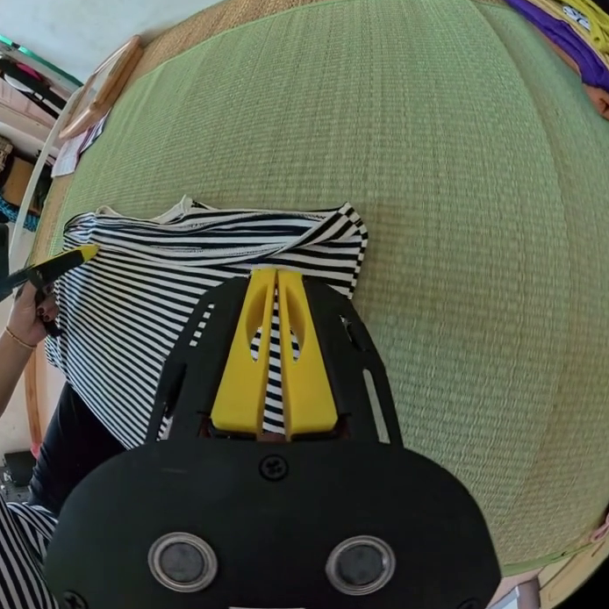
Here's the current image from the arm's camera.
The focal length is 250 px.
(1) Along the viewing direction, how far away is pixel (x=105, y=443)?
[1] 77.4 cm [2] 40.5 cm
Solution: [2]
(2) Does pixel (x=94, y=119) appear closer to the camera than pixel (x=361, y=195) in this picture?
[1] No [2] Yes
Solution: [1]
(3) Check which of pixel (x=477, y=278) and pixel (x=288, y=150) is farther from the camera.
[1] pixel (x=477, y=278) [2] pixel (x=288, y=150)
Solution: [2]
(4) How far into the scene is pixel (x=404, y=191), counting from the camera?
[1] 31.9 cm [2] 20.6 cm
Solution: [2]
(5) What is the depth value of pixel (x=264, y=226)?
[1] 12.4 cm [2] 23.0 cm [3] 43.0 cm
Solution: [2]
